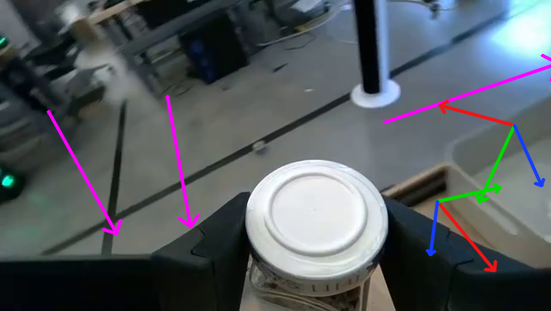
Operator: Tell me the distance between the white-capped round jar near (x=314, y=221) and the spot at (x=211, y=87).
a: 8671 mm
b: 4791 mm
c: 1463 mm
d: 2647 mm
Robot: d: 2647 mm
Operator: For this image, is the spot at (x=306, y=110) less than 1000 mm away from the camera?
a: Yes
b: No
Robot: b: No
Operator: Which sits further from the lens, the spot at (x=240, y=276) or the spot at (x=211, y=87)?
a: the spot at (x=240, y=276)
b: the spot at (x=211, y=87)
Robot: b: the spot at (x=211, y=87)
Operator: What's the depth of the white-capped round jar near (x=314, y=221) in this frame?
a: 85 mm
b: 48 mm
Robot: a: 85 mm
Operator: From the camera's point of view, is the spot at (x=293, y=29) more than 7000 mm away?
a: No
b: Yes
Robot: a: No
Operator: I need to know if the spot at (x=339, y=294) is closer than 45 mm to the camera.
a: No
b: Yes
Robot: a: No
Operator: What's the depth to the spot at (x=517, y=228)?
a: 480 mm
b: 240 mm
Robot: b: 240 mm
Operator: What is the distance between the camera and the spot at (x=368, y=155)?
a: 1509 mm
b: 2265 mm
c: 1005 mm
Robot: a: 1509 mm
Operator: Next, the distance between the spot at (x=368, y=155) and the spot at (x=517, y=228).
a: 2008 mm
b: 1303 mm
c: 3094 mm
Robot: b: 1303 mm
